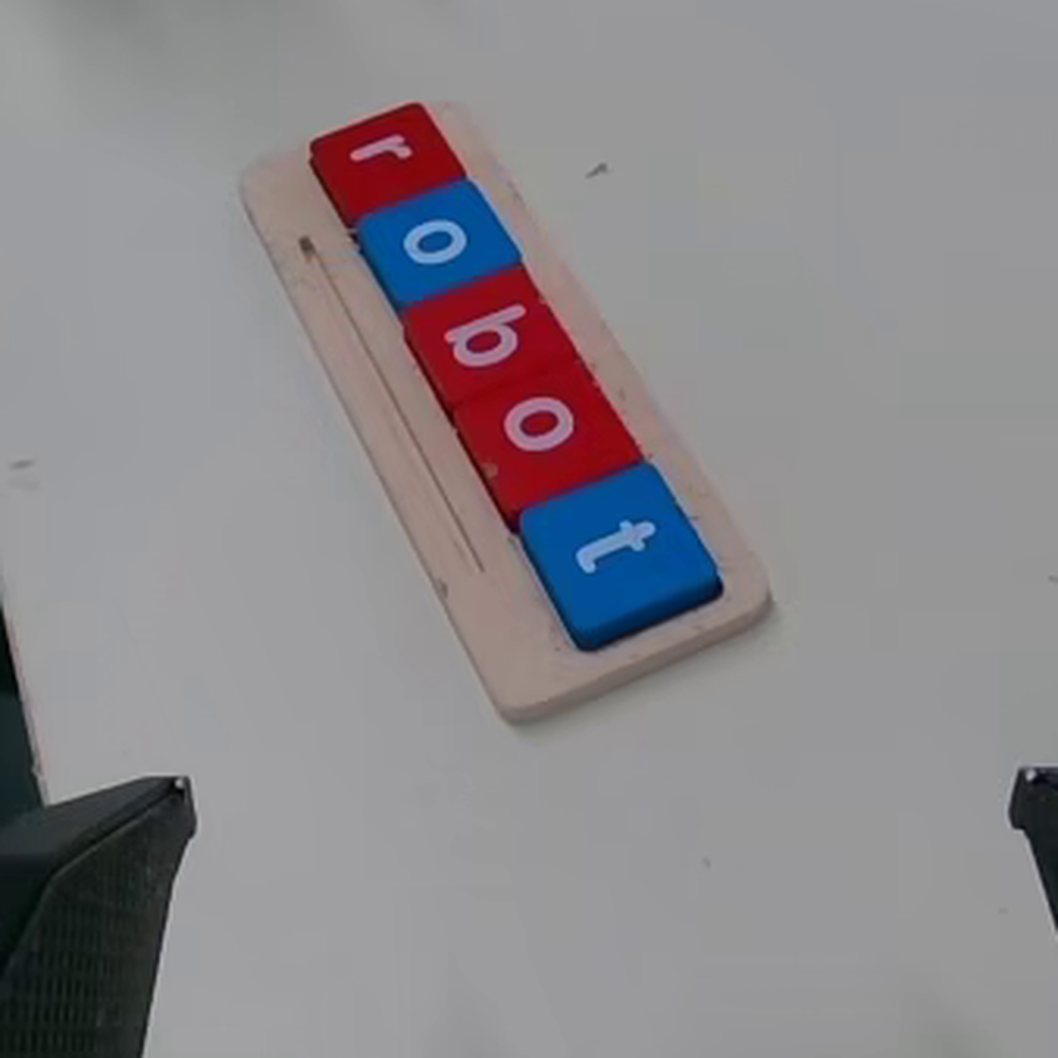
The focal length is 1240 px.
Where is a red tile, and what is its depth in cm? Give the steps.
Pixel: (389, 154)
Edges: (322, 187), (440, 136)
Size in the image = √((440 − 322)² + (187 − 136)²) = 129 px
Physical size ≈ 3.4 cm
Depth = focal length × physical size / size in the image = 1240 × 3.4 / 129 = 32.7 cm
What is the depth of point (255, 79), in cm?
34.6
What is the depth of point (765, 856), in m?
0.234
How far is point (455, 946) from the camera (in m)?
0.231
